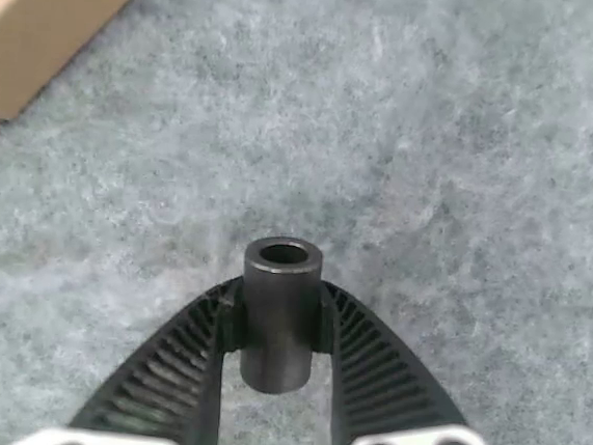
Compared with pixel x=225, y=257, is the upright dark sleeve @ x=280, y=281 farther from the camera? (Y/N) N.
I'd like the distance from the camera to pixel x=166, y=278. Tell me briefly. About 0.144 m.
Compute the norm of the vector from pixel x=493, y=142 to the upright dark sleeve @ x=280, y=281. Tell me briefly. Looks like 0.087 m.
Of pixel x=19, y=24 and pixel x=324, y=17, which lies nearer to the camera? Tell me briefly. That's pixel x=19, y=24.
